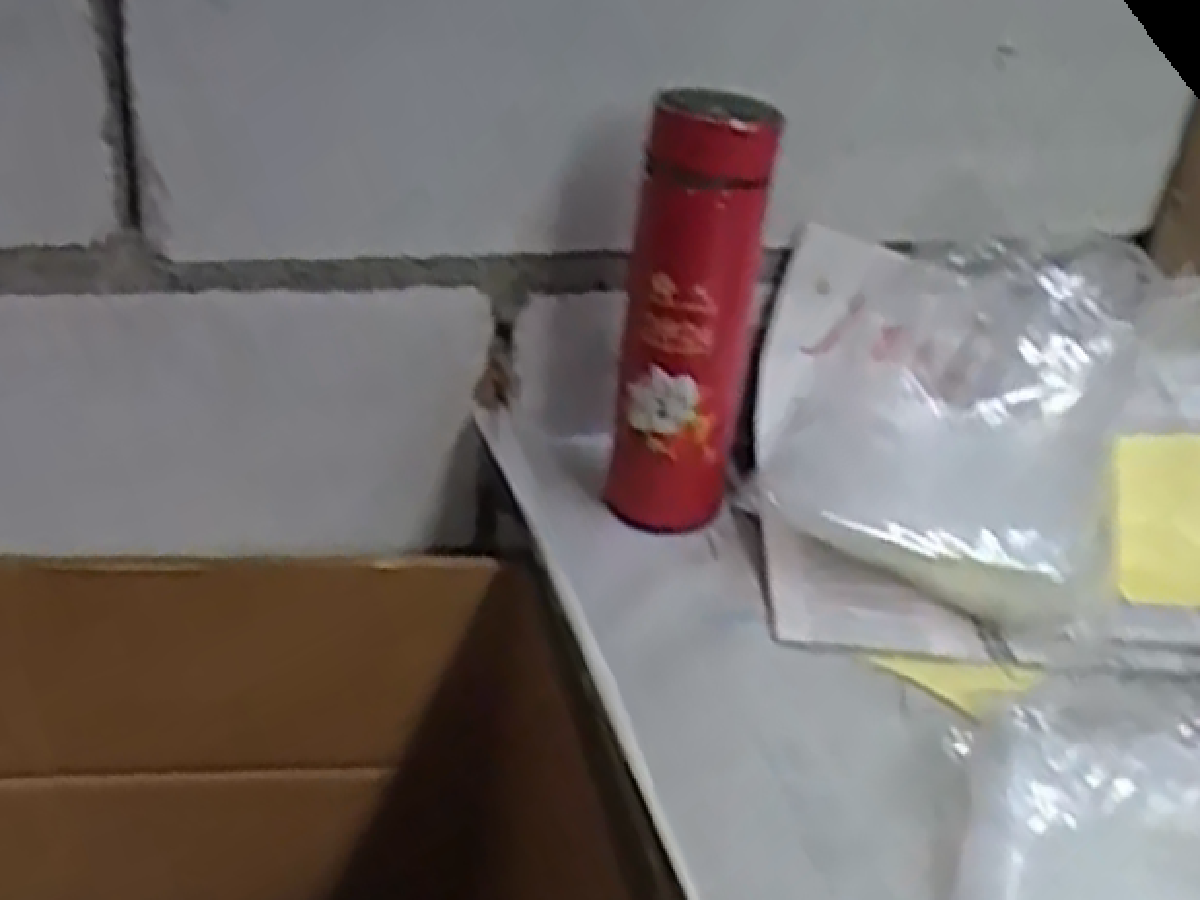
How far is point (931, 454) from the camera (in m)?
0.690
